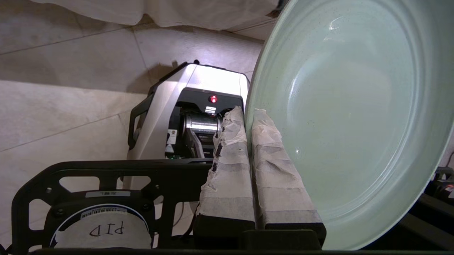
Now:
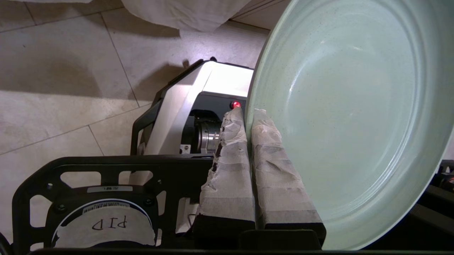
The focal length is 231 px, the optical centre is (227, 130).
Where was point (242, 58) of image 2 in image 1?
[241, 63]
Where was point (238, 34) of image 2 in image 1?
[238, 44]
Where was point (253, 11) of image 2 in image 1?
[249, 29]
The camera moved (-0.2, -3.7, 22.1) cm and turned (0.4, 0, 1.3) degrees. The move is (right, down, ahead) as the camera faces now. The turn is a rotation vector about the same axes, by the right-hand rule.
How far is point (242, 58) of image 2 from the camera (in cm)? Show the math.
In image 1: (241, 63)
Lens distortion: small
Corrected for the turn = (241, 63) rotated by (-0.4, 0, -1.3) degrees = (239, 64)
Parallax in y = 64 - 58 = 6 px, too small to triangulate
Depth: about 95.9 cm
